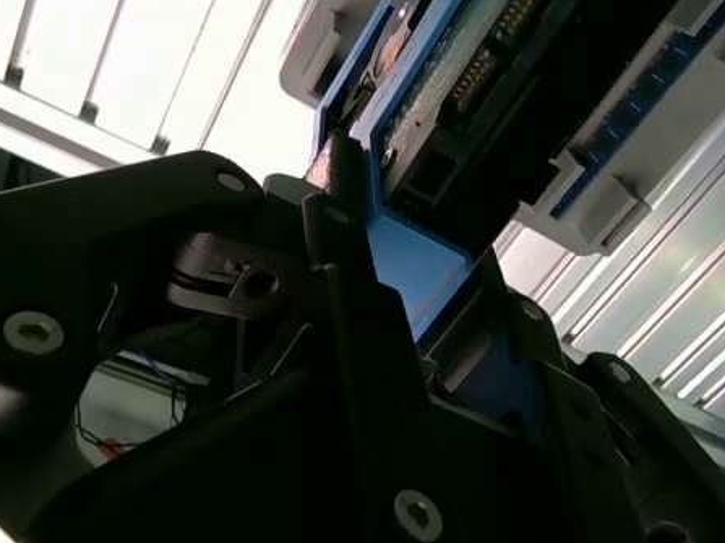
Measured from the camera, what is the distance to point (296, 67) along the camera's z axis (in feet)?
1.009

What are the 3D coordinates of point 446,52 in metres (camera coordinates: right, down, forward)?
(0.018, -0.047, 0.137)

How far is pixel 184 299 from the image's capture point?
0.342 feet

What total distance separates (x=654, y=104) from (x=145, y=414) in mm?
1281

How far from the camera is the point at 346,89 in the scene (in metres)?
0.233

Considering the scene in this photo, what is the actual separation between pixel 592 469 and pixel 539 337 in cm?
3.7

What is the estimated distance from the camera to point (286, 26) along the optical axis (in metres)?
0.311

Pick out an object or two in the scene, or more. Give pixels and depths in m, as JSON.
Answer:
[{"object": "disk", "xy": [514, 15], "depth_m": 0.116}]

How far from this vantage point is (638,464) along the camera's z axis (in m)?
0.110

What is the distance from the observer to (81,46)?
314 millimetres

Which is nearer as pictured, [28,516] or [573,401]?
[28,516]

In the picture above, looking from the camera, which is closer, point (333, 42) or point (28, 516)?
point (28, 516)

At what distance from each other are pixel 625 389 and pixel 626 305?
311 mm

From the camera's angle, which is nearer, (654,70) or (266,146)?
(654,70)

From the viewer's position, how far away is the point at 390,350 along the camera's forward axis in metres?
0.087

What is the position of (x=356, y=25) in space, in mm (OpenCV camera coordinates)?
(-3, -117, 301)

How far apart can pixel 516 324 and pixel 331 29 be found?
0.211m

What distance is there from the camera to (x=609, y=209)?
343 mm
